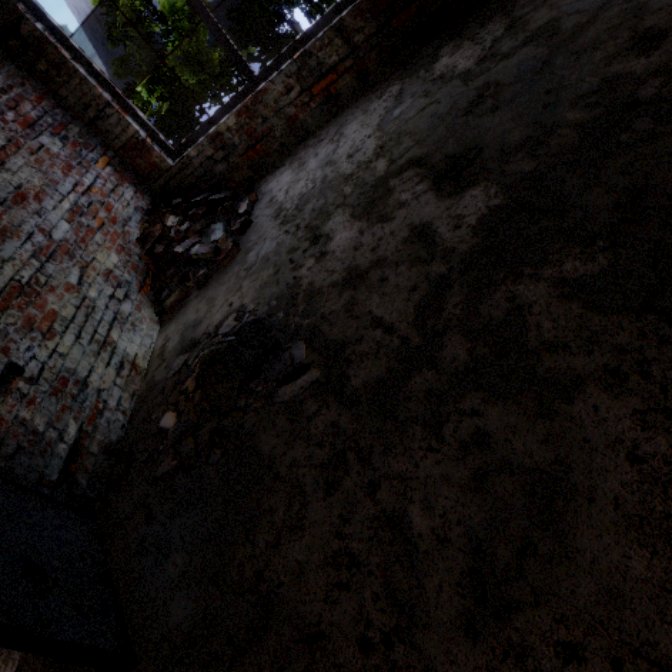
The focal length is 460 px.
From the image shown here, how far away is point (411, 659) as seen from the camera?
1316 mm

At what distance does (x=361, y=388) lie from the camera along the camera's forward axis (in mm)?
2135

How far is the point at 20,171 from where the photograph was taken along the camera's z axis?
12.2ft

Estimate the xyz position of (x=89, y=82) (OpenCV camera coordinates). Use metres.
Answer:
(-2.51, -2.57, 4.57)

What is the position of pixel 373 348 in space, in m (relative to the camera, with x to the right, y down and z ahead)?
(0.18, 0.06, 2.26)

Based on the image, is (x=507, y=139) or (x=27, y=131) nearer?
(x=507, y=139)

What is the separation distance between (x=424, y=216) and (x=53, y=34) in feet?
14.1

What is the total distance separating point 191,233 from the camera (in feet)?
14.8

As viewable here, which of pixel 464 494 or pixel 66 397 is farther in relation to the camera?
pixel 66 397

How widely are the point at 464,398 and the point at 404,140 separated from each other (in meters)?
2.49

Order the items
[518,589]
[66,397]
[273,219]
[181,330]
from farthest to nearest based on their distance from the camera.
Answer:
[273,219] → [181,330] → [66,397] → [518,589]

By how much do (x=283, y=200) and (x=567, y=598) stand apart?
390 centimetres

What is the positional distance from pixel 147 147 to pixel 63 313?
251cm

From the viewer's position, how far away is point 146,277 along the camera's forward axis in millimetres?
4457

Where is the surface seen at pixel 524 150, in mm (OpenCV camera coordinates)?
(1019, -1009, 2538)

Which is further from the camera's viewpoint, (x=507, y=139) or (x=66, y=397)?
(x=66, y=397)

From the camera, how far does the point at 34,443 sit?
2.75 metres

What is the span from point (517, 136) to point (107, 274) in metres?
3.41

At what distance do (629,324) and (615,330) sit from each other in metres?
0.04

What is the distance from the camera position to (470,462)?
1590 mm

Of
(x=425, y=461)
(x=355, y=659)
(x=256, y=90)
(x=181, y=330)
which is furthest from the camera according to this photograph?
(x=256, y=90)

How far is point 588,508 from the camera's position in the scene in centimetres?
130

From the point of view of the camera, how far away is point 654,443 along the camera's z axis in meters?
1.31
